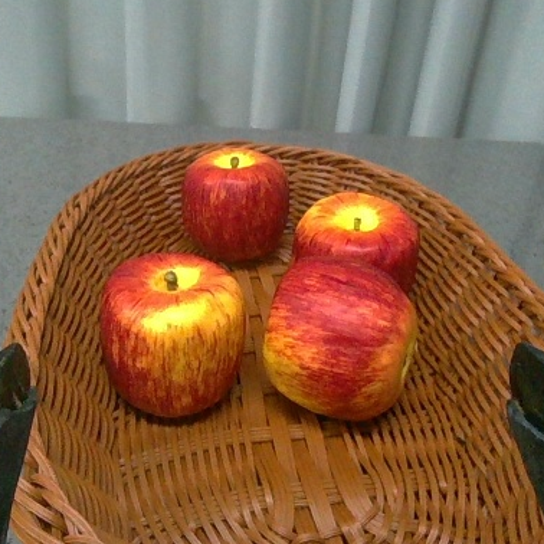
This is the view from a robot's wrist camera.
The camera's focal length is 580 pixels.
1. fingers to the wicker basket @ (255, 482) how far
16.0 centimetres.
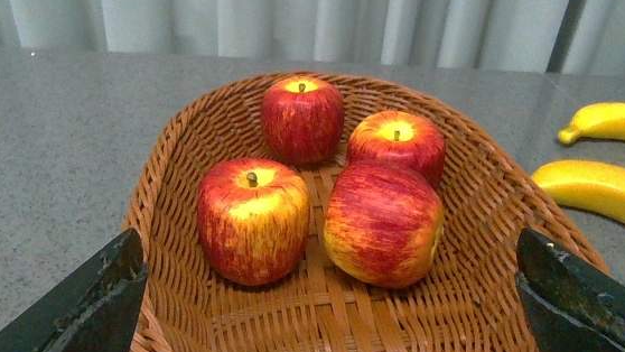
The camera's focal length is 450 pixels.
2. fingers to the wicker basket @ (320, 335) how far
16.2 centimetres.
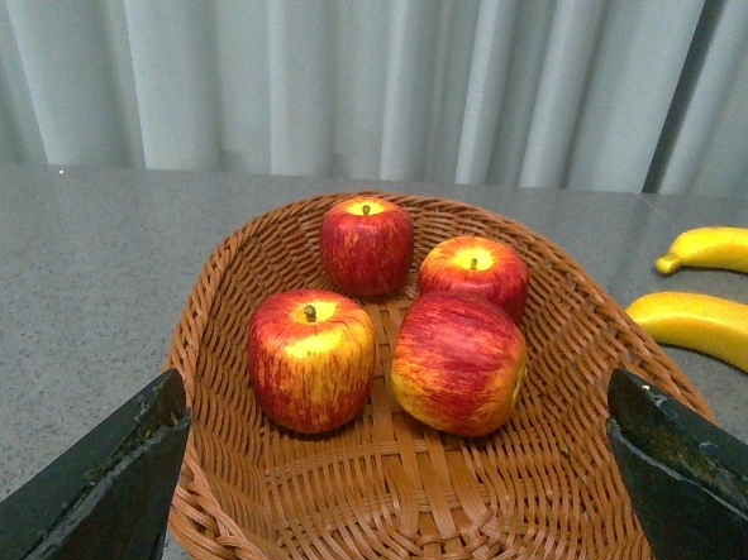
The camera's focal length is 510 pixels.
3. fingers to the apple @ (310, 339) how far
13.9 centimetres.
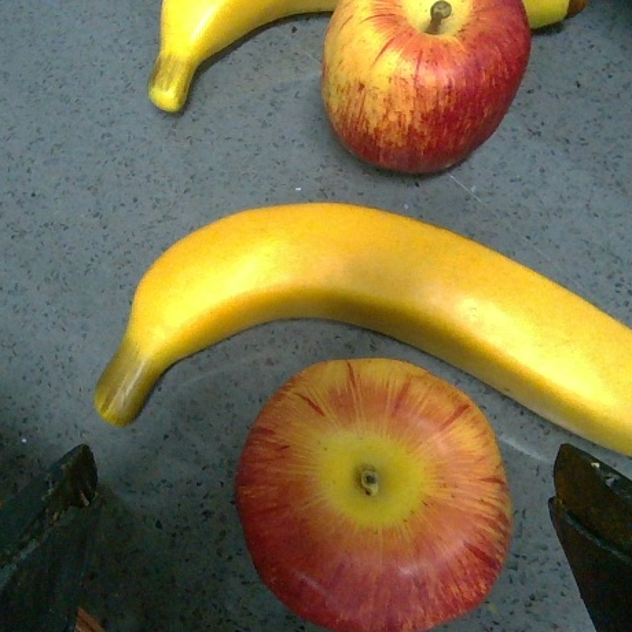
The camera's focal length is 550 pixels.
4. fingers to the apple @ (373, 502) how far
2.6 centimetres.
